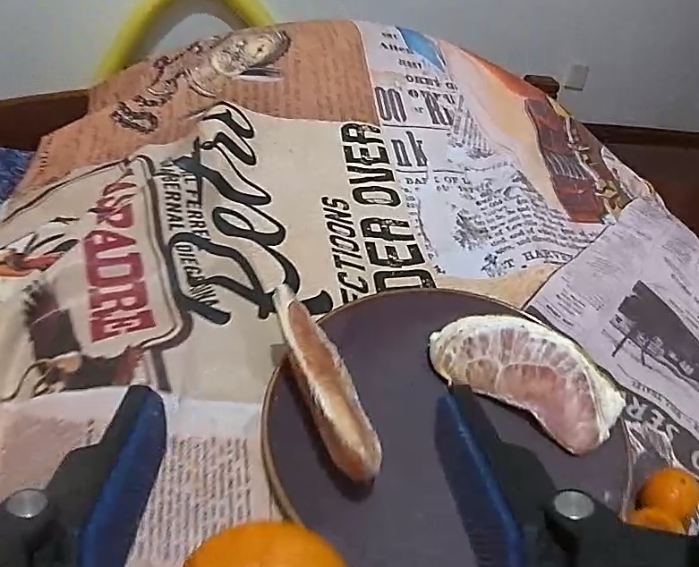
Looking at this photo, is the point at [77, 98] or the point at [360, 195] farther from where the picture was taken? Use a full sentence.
Between the point at [360, 195] and the point at [77, 98], the one that lies farther from the camera is the point at [77, 98].
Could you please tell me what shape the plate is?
Round
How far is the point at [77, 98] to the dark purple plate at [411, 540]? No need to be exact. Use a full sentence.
The straight-line distance between the point at [77, 98] and the dark purple plate at [411, 540] is 80 centimetres.
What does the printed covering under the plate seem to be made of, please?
Fabric, perhaps cloth
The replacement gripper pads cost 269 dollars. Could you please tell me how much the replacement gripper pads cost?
269 dollars
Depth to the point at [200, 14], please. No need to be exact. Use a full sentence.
The depth of the point at [200, 14] is 128 centimetres.
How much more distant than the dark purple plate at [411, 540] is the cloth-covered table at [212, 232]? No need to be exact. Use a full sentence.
The camera's distance to the cloth-covered table at [212, 232] is greater than its distance to the dark purple plate at [411, 540] by 16 centimetres.
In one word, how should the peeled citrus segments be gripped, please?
Gently
